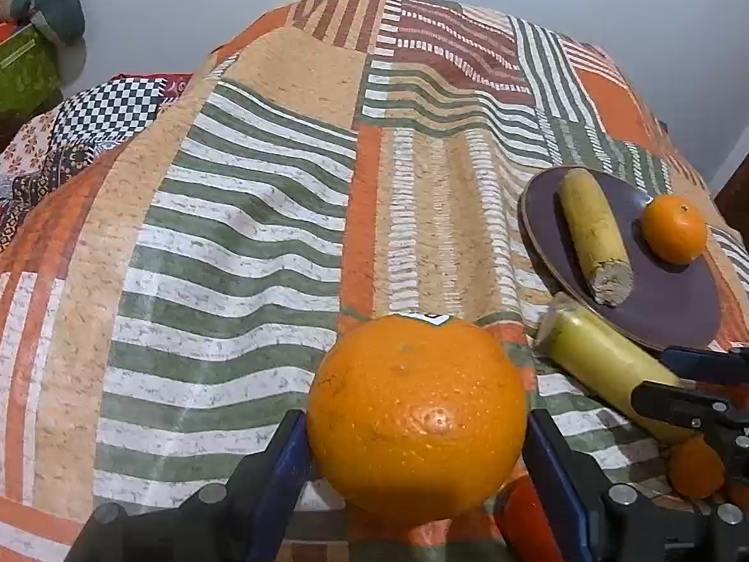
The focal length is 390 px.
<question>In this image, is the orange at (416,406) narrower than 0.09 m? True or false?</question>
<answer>true</answer>
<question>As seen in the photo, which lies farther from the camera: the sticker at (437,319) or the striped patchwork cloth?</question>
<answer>striped patchwork cloth</answer>
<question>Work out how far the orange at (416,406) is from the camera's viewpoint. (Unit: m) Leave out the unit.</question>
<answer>0.093</answer>
